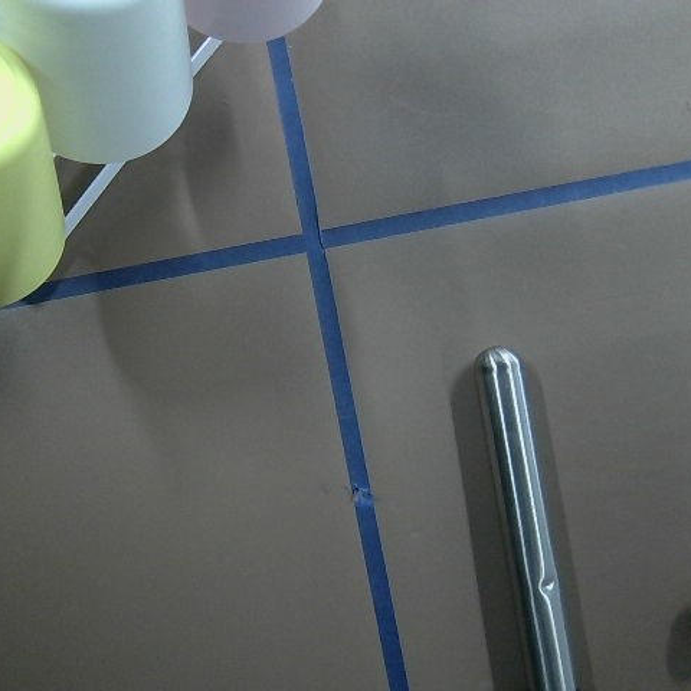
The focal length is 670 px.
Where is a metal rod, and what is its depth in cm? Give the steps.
Position in the image: (503, 396)
Edges: (508, 524), (546, 516)
Size in pixels = √((546 - 508)² + (524 - 516)²) = 39 px
True size ≈ 1.9 cm
Distance = focal length × true size / size in pixels = 670 × 1.9 / 39 = 32.6 cm
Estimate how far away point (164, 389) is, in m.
0.345
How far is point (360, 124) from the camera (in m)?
0.345
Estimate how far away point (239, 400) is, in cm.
34.5
